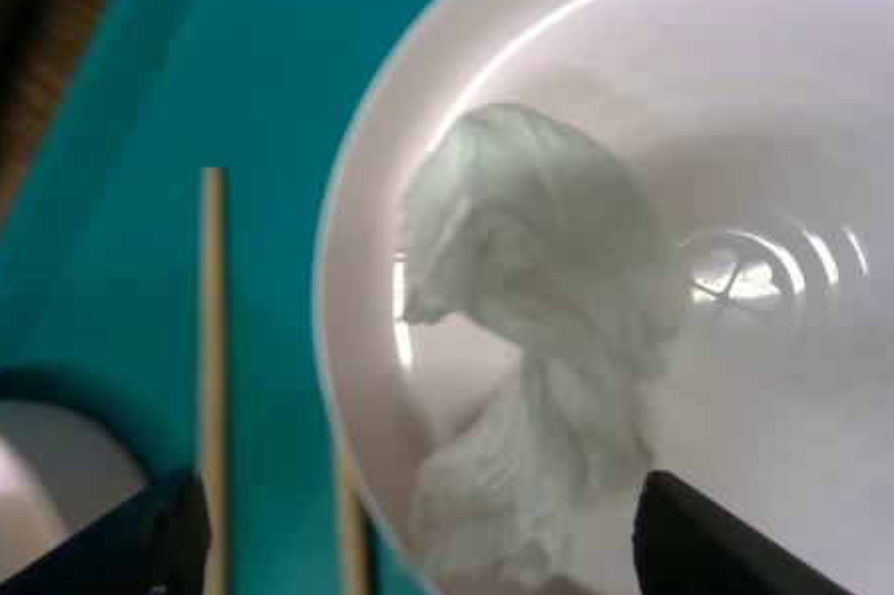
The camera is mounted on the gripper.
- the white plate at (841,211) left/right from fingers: right: 9.4 centimeters
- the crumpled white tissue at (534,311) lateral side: right
